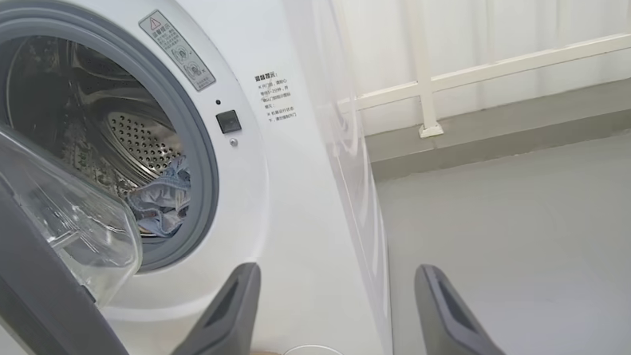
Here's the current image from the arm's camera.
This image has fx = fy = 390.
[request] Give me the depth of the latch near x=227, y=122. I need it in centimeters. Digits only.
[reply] 43.7
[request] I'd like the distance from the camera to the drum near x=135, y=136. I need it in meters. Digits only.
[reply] 0.874
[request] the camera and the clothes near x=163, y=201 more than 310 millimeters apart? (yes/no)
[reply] Yes.
